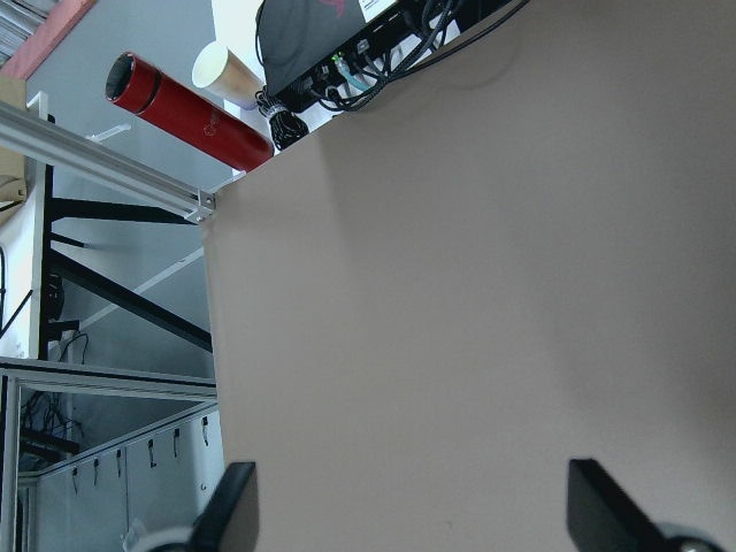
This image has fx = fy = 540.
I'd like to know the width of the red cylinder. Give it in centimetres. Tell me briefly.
About 5.8 cm, judging by the image.
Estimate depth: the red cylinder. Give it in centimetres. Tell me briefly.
It's roughly 64.1 cm from the lens.
